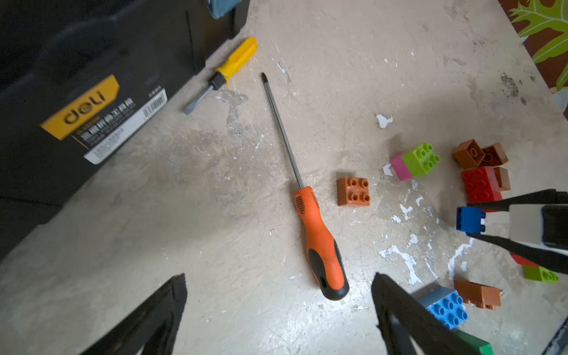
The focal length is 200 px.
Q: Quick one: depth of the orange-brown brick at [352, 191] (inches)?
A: approx. 9.3 inches
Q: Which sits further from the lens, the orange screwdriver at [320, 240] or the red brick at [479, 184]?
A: the red brick
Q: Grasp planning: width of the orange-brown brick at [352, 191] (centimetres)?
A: approx. 3.8 centimetres
